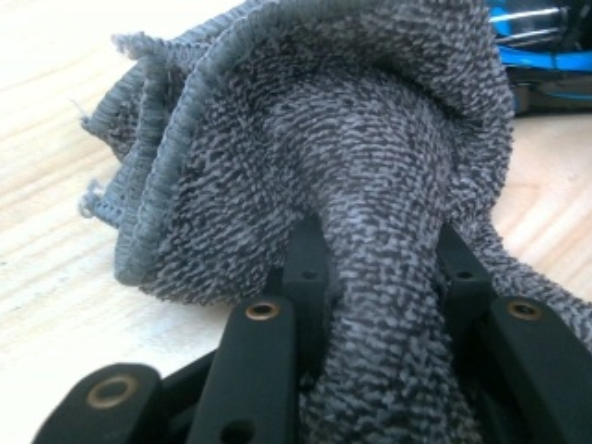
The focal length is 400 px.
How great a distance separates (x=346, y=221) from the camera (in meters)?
0.071

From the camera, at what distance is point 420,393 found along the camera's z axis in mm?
59

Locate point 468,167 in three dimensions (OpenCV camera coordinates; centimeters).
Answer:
(4.0, -1.3, 8.9)

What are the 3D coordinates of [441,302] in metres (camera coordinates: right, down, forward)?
(0.024, 0.014, 0.065)

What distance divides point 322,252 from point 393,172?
0.019m

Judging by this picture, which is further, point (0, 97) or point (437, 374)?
point (0, 97)

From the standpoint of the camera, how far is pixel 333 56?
0.250ft

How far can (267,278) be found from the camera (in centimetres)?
8.4

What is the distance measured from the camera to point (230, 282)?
83 millimetres

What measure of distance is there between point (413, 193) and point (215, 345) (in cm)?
7.3

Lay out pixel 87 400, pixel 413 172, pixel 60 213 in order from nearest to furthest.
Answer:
pixel 87 400 < pixel 413 172 < pixel 60 213

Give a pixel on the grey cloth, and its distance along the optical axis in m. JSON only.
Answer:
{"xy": [337, 158], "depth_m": 0.076}

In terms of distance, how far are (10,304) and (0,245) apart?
0.72 inches

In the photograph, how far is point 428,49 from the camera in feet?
0.241

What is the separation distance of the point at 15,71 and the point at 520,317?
168 mm

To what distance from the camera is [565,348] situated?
0.176 ft

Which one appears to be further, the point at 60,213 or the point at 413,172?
the point at 60,213

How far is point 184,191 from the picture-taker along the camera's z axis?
73 millimetres
